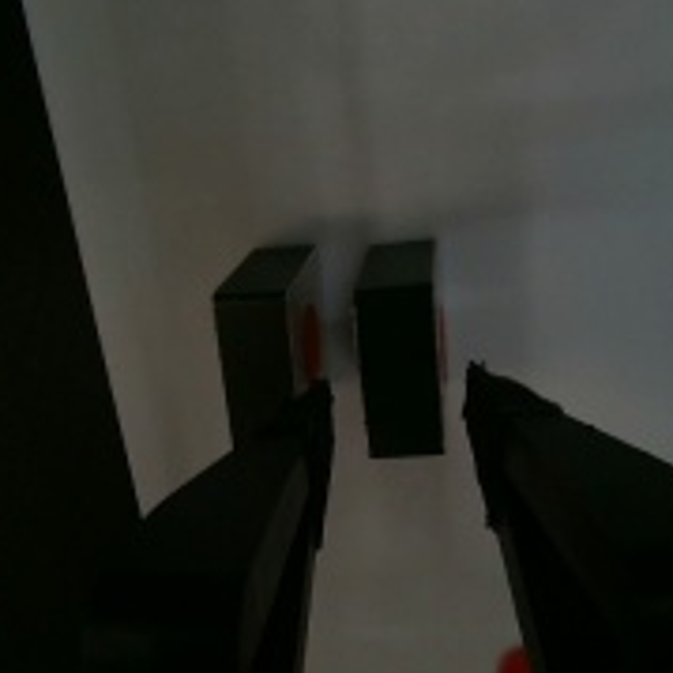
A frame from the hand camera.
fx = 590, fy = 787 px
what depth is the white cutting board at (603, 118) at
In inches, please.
6.5
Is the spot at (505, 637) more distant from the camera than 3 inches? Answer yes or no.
yes
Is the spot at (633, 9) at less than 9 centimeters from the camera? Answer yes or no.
no
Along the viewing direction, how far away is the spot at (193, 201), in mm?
192
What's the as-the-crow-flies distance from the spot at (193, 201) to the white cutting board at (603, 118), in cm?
12.7
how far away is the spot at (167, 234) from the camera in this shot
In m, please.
0.197
